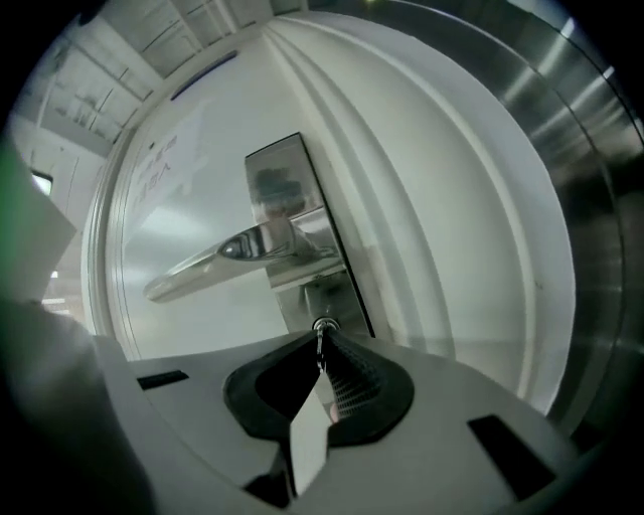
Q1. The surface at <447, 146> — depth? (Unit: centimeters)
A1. 7.3 centimeters

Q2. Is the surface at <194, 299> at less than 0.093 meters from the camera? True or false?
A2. false

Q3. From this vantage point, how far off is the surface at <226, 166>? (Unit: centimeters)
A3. 15.4 centimeters

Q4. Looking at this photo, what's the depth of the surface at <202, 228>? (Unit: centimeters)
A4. 15.3 centimeters

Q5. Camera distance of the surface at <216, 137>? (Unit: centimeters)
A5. 16.3 centimeters

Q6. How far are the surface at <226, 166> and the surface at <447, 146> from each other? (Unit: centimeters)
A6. 22.5 centimeters

